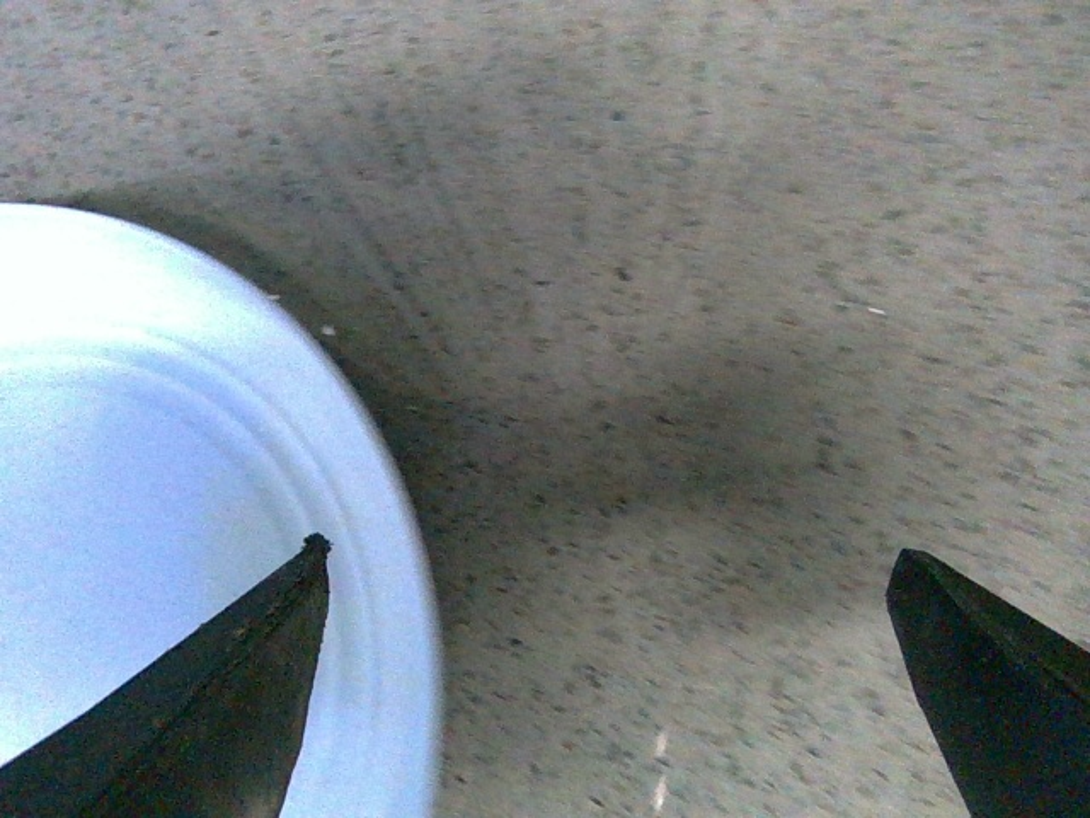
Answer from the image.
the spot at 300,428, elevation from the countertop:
17 millimetres.
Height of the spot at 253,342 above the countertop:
20 millimetres.
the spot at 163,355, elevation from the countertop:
15 millimetres.
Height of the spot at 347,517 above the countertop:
16 millimetres.
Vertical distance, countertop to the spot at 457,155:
0 millimetres.
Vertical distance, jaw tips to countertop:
62 millimetres.
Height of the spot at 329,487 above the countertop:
16 millimetres.
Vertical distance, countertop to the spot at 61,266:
20 millimetres.
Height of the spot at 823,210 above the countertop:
0 millimetres.
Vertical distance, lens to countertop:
165 millimetres.
